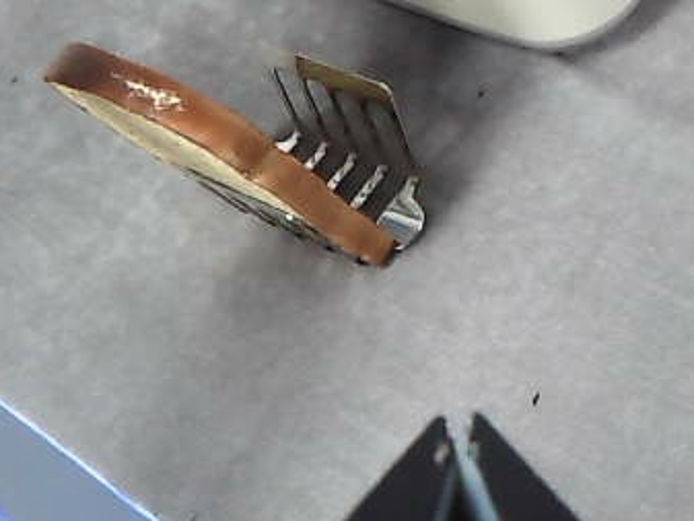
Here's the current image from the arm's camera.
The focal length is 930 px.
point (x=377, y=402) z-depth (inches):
16.0
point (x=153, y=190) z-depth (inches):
20.0
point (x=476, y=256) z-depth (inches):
16.5
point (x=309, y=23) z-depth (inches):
20.5
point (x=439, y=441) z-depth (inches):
4.6
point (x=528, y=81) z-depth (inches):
17.8
